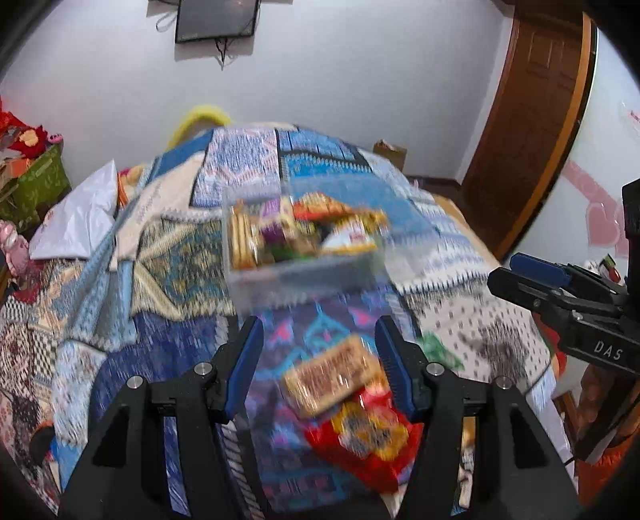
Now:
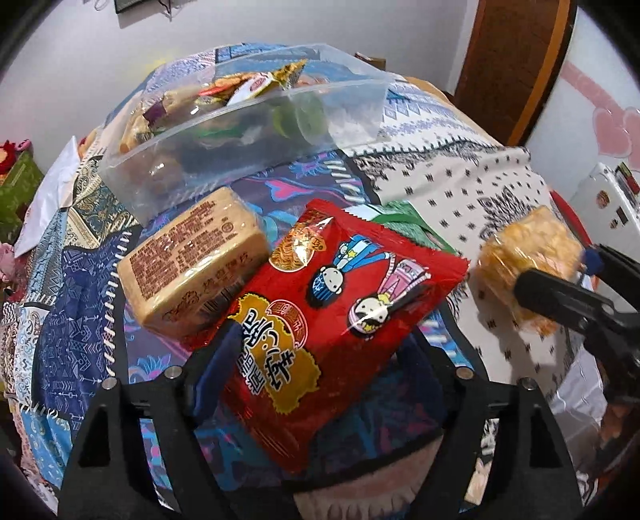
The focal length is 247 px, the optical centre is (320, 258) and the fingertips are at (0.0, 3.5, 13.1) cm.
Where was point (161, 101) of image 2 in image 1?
[281, 227]
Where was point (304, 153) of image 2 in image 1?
[369, 282]
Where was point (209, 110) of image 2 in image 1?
[314, 245]
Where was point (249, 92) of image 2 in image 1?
[349, 241]
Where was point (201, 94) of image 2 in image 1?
[298, 216]
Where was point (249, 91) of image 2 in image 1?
[349, 240]
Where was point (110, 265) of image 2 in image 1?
[211, 347]
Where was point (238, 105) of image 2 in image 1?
[344, 256]
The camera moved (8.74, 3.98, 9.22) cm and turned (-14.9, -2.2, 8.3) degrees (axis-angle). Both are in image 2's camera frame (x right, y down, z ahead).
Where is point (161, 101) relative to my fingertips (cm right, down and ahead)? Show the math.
In image 1: (281, 227)
Lens distortion: too large to triangulate
Estimated depth ≈ 13.9 cm
Right of the camera ≈ -13.1 cm
Down from the camera ≈ -12.9 cm
Offset = (right, down, depth) - fingertips = (-13.1, -12.9, 13.9) - (0.0, 3.5, 13.1) = (-13.1, -16.4, 0.8) cm
Is that point where the fingertips would close? no
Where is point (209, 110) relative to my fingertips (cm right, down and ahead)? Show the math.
In image 1: (314, 245)
Lens distortion: too large to triangulate
Estimated depth ≈ 16.9 cm
Right of the camera ≈ -9.6 cm
Down from the camera ≈ -12.8 cm
Offset = (right, down, depth) - fingertips = (-9.6, -12.8, 16.9) - (0.0, 3.5, 13.1) = (-9.6, -16.3, 3.8) cm
Is that point where the fingertips would close? no
